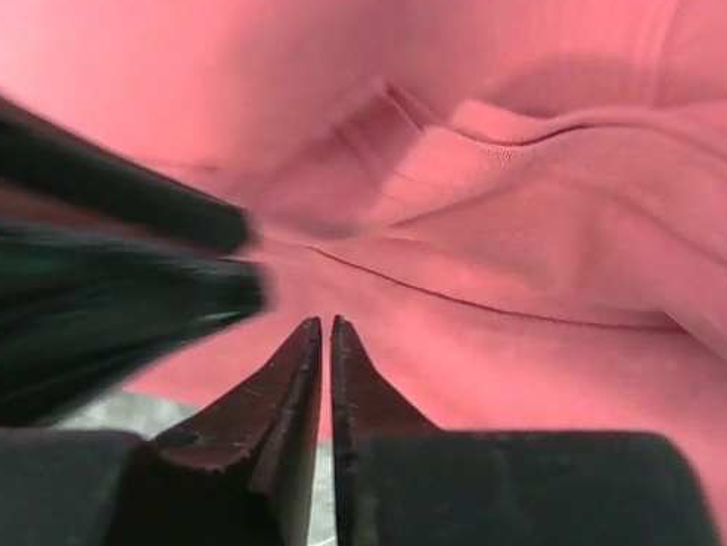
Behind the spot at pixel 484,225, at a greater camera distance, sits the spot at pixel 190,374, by 9 centimeters.
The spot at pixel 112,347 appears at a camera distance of 13 centimeters.
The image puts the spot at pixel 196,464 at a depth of 4 centimeters.
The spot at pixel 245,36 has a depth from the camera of 20 centimeters.
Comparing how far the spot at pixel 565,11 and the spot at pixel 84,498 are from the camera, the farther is the spot at pixel 565,11.
